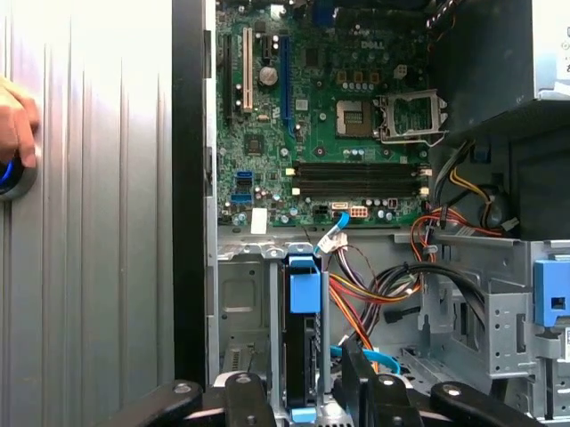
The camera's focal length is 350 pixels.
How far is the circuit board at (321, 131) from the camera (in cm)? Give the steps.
Real size: about 21.8 cm
Edge pixels: (321, 223), (322, 25)
Apparent size = sqrt((322 - 321)^2 + (223 - 25)^2) = 198 px
Depth = focal length * real size / apparent size = 350 * 21.8 / 198 = 38.5 cm
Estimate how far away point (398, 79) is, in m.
0.392
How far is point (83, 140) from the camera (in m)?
0.376
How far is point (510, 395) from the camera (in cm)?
27.2
